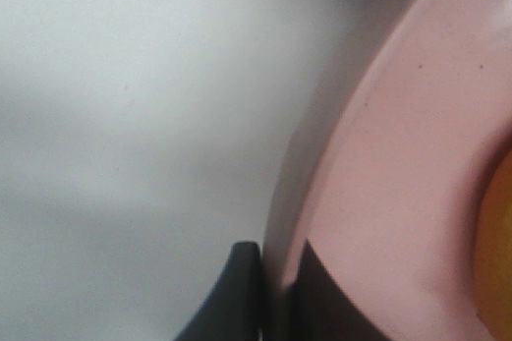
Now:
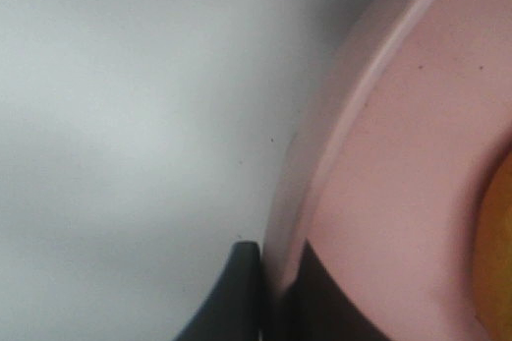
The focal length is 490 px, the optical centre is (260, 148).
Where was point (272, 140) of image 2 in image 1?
hidden
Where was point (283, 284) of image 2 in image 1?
on the gripper
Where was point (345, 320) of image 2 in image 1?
on the gripper
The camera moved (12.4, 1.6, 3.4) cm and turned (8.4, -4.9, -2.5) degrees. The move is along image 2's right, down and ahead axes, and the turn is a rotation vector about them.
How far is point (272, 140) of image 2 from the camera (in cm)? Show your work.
Same point in image 1: hidden, so can't triangulate
Estimated depth ≈ 20.9 cm
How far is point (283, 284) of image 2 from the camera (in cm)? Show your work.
Same point in image 1: it moves with the camera, so can't triangulate
Estimated depth ≈ 9.5 cm
